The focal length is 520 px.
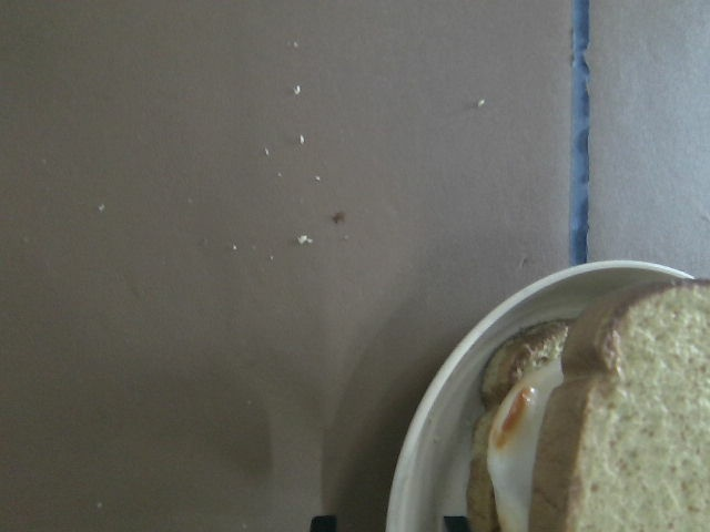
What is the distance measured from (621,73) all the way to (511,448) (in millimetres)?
185

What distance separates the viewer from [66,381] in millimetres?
163

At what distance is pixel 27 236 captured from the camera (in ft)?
0.535

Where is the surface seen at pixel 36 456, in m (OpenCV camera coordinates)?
(-0.099, 0.058, 0.159)

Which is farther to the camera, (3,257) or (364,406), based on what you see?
(364,406)

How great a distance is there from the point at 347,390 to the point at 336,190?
0.075 meters

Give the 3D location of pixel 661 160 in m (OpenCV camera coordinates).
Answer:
(0.147, -0.052, 0.247)

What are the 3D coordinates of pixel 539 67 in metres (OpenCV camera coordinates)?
(0.082, -0.090, 0.230)

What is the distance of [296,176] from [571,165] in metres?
0.125

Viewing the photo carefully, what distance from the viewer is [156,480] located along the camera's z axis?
16.9cm

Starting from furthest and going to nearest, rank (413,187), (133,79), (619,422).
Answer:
(413,187)
(133,79)
(619,422)

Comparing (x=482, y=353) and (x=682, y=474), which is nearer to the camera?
(x=682, y=474)

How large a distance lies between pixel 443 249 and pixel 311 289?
0.057m

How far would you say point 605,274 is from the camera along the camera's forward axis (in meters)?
0.199

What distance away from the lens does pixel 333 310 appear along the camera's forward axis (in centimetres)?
19.1

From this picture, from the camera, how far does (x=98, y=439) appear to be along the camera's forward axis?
0.540 ft

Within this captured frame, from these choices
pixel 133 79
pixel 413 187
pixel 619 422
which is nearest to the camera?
pixel 619 422

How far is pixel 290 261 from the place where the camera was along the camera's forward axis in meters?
0.188

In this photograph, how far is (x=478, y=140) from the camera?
21.7cm

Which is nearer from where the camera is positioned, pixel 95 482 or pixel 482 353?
pixel 95 482

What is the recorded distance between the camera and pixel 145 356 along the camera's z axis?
171 millimetres

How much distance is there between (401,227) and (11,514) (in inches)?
6.29

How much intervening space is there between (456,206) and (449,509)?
116 mm
